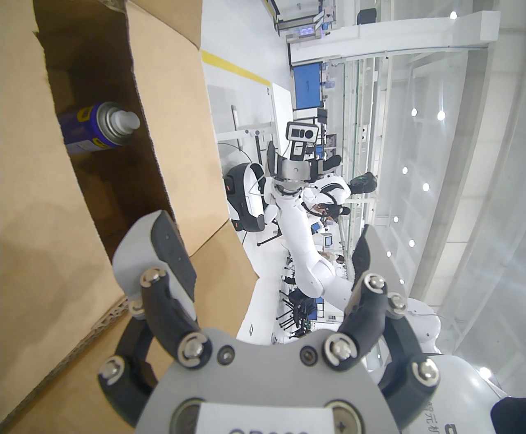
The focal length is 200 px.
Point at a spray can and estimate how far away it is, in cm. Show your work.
Location: (96, 127)
Edge pixels: (95, 104), (106, 149)
Apparent size = √((106 - 95)² + (149 - 104)²) = 46 px
Real size ≈ 4.4 cm
Distance = focal length × real size / apparent size = 200 × 4.4 / 46 = 19.1 cm
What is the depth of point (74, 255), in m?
0.120
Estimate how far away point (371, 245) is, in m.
0.094
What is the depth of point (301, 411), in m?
0.052
